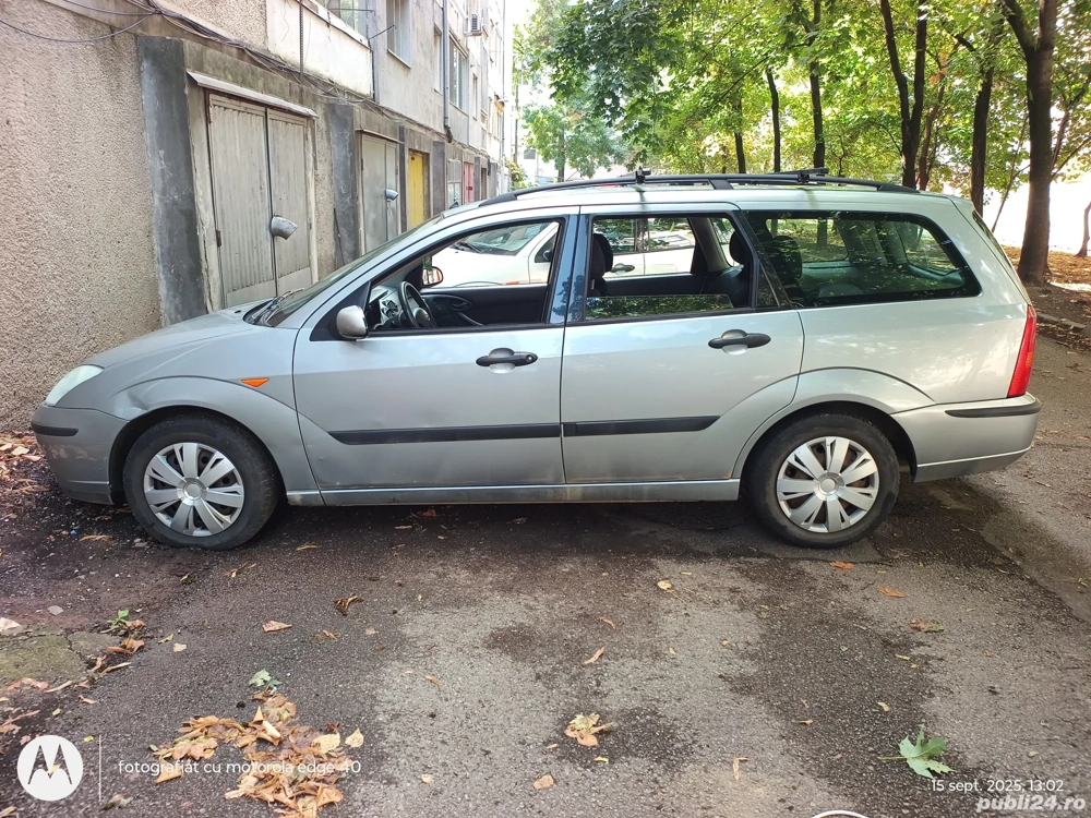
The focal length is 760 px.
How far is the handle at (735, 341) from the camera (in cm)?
292.3
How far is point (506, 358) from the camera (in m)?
2.93
